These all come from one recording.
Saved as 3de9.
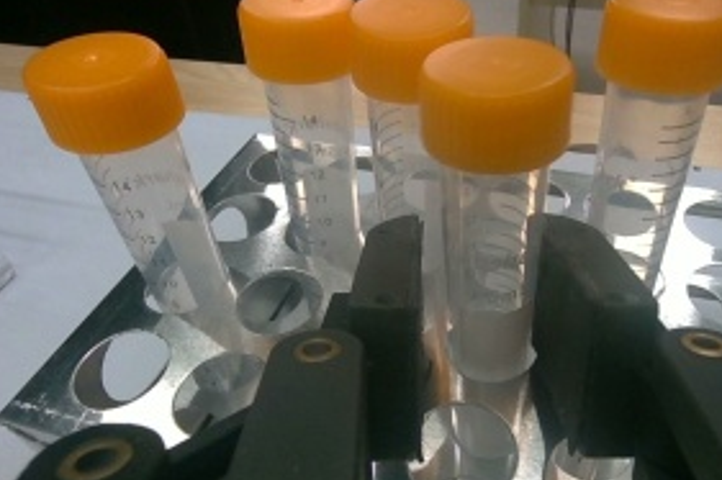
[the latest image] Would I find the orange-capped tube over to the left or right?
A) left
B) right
B
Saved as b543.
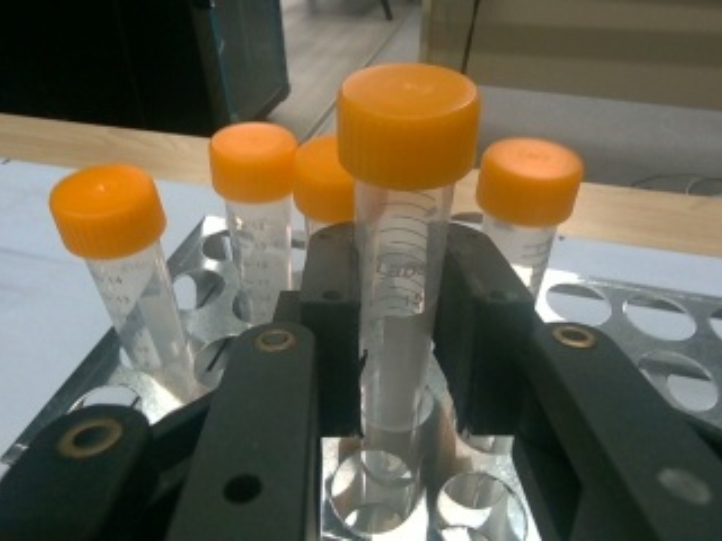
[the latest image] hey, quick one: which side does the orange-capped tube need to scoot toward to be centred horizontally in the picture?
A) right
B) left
B
